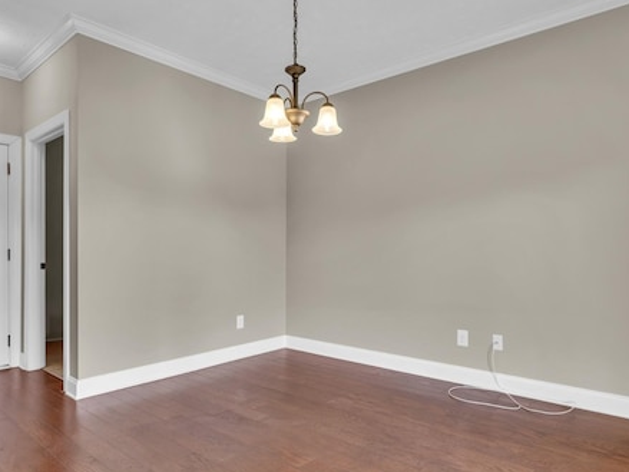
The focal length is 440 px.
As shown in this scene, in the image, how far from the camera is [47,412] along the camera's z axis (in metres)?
2.75

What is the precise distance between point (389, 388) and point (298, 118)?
2224 millimetres

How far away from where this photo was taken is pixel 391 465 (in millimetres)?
2176

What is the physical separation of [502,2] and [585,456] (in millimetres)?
2814

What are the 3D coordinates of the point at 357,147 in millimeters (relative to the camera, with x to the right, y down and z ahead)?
(403, -845, 4279)

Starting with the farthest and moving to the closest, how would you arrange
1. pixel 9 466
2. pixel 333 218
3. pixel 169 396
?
pixel 333 218 → pixel 169 396 → pixel 9 466

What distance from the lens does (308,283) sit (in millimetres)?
4599

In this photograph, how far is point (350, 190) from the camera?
4312mm

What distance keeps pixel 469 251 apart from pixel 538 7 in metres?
1.74

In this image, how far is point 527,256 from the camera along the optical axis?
327cm

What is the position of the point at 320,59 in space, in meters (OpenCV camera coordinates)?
(0.04, -1.51, 3.87)

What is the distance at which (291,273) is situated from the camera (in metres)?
4.75

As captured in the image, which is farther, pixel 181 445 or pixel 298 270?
pixel 298 270

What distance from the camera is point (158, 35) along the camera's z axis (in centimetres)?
338

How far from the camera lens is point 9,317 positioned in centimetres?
380

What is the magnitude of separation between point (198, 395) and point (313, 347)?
1.60m

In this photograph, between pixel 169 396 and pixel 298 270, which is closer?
pixel 169 396

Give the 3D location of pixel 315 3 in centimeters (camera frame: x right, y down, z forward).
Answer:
(0, -155, 303)

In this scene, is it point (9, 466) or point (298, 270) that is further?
point (298, 270)

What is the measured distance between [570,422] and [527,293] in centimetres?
90

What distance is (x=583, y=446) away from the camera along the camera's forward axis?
2430 mm

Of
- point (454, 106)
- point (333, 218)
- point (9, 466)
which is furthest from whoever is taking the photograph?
point (333, 218)

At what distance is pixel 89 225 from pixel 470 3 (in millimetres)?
3079
